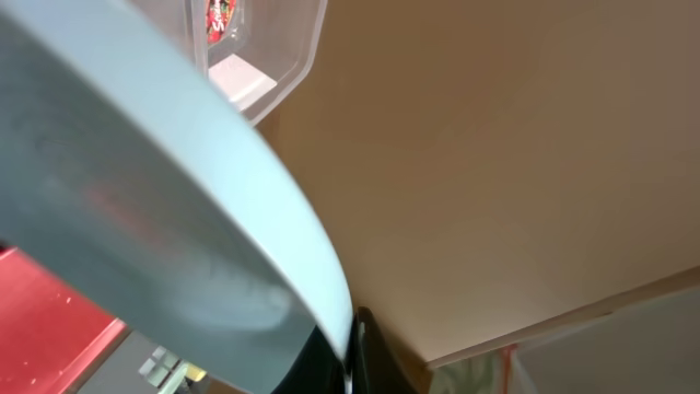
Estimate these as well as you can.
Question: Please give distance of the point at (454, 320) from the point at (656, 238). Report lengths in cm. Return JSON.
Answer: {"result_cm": 48.6}

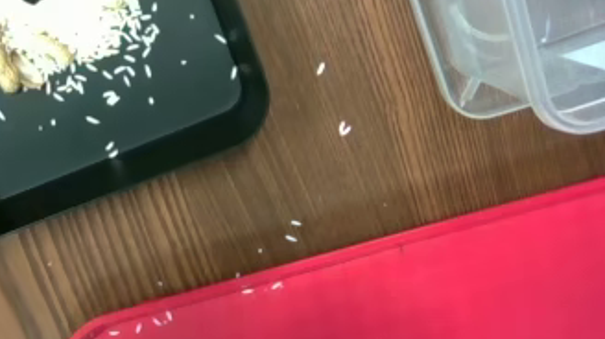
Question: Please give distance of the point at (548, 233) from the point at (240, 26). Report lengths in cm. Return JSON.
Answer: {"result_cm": 21.7}

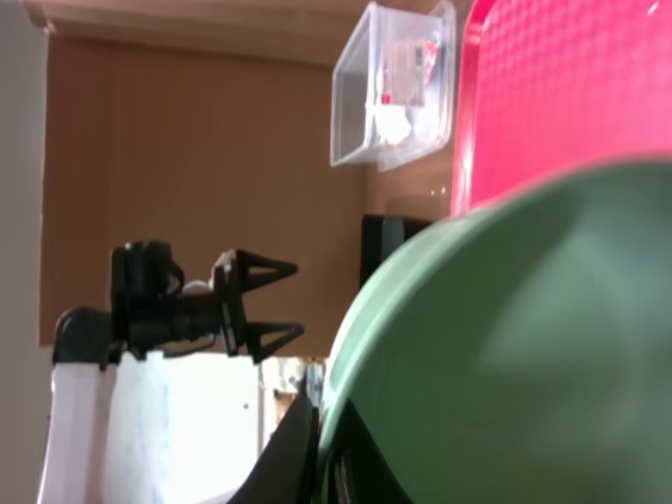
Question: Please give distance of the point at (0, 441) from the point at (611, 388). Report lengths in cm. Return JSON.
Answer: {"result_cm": 308.7}

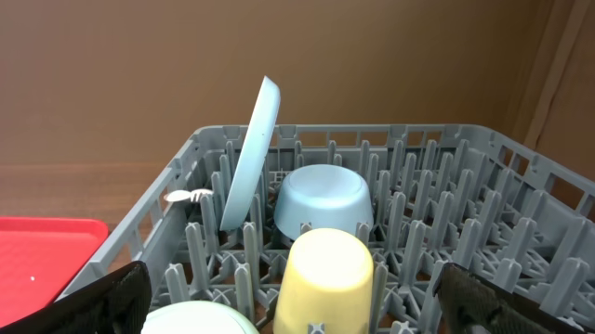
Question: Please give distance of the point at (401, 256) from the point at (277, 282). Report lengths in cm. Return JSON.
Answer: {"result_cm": 14.5}

